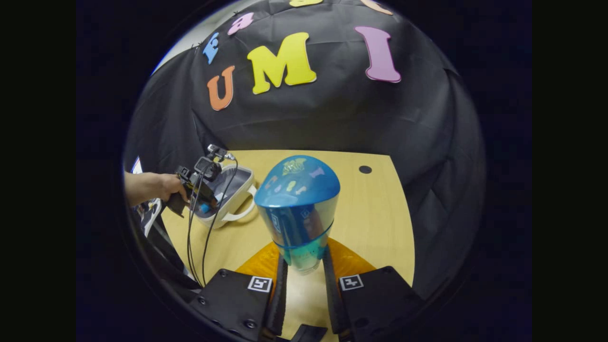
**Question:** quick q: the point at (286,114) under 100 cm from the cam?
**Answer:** yes

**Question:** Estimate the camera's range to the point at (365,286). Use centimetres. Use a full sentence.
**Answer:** The camera is separated from the point at (365,286) by 6.2 cm.

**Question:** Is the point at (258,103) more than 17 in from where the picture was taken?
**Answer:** yes

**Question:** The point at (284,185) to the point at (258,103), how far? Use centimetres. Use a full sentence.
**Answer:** Measured in 3D, the distance from the point at (284,185) to the point at (258,103) is 81.3 cm.

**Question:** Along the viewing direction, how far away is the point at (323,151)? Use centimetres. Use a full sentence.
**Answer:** From where the picture was taken, the point at (323,151) is about 76.2 cm away.

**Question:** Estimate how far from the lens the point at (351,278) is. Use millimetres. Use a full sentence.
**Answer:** From where the picture was taken, the point at (351,278) is about 71 mm away.

